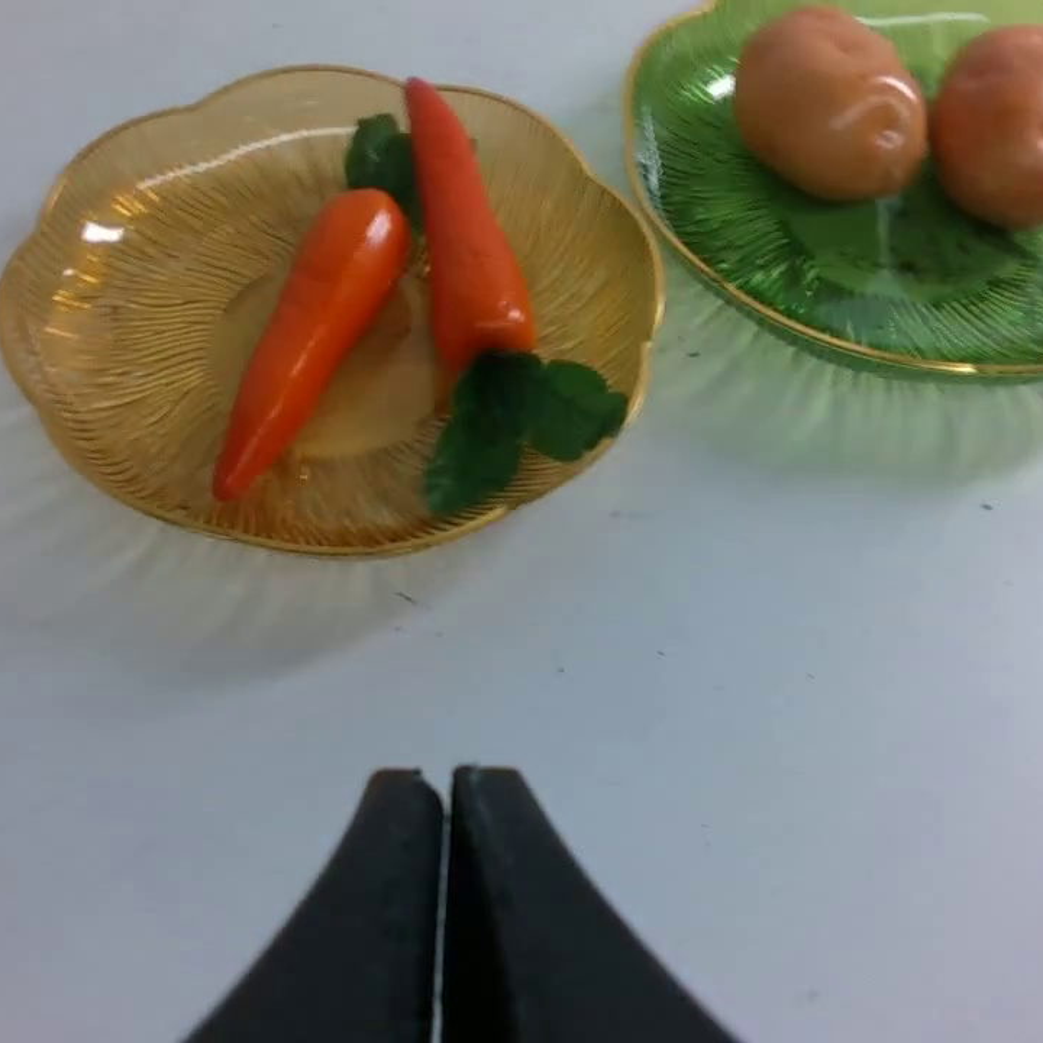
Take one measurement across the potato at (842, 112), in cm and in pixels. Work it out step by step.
Physical size ~ 8.6 cm
Edge pixels: (745, 48), (920, 164)
Size in pixels = sqrt((920 - 745)**2 + (164 - 48)**2) = 210 px
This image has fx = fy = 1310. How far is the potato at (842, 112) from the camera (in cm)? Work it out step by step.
Distance = focal length * physical size / size in pixels = 1310 * 8.6 / 210 = 53.6 cm
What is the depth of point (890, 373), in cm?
49.2
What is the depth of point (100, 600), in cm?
46.2
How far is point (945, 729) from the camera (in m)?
0.435
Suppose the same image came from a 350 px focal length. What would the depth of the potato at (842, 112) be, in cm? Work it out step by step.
Distance = focal length * physical size / size in pixels = 350 * 8.6 / 210 = 14.3 cm
